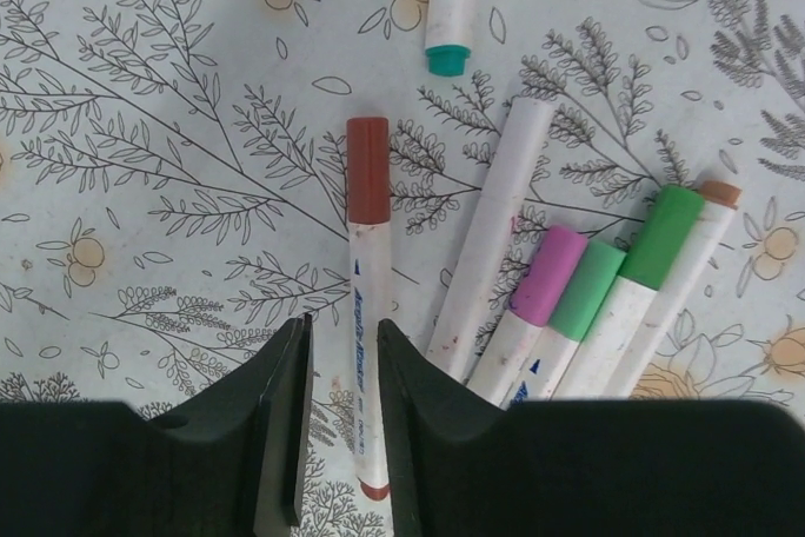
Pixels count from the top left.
Would the green cap at (594, 274) sit on the left once the photo is rotated through 180 degrees?
A. no
B. yes
B

Does a tool sliding straight from the teal cap at (445, 57) to the green cap at (594, 274) move toward the image's right edge?
A. no
B. yes
B

